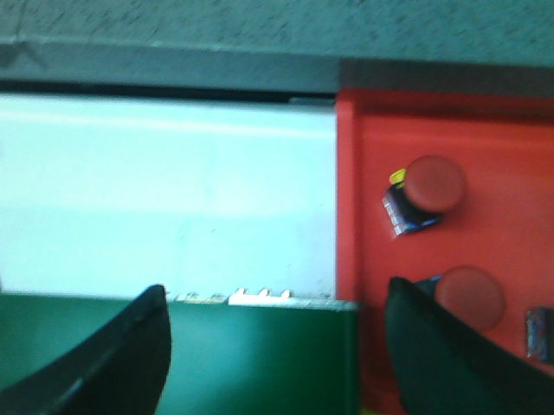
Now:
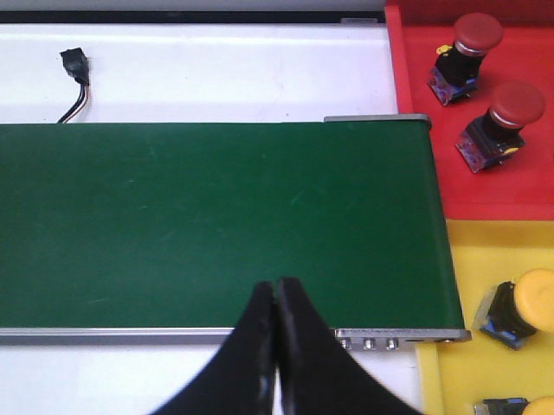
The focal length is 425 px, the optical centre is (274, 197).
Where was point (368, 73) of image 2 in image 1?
[313, 180]
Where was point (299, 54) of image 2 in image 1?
[234, 148]
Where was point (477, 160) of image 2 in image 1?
hidden
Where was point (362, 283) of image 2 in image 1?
out of view
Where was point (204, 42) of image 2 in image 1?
[124, 126]
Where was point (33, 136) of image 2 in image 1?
out of view
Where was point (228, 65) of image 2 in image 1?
[150, 160]
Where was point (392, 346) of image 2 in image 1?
out of view
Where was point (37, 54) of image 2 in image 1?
out of view
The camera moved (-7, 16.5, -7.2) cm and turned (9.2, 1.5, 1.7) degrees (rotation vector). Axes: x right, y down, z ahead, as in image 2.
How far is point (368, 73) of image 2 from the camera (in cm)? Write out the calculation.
Same point in image 1: (313, 180)
Lens distortion: small
With the camera's turn undone = (313, 180) rotated by (-9.2, -1.5, -1.7) degrees = (302, 247)
Parallax in y = 247 − 73 = 174 px
Pixels from centre = 247 − 197 = 50 px
Depth = (focal length × move down − pixels from centre × move ahead) / parallax = (425 × 16.5 − 50 × (-7.2)) / 174 = (7012.5 − (-360)) / 174 = 7372.5 / 174 = 42.4 cm
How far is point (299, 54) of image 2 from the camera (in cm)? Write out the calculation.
Same point in image 1: (234, 148)
Lens distortion: small
With the camera's turn undone = (234, 148) rotated by (-9.2, -1.5, -1.7) degrees = (223, 218)
Parallax in y = 218 − 54 = 164 px
Pixels from centre = 218 − 197 = 21 px
Depth = (focal length × move down − pixels from centre × move ahead) / parallax = (425 × 16.5 − 21 × (-7.2)) / 164 = (7012.5 − (-151.2)) / 164 = 7163.7 / 164 = 43.7 cm
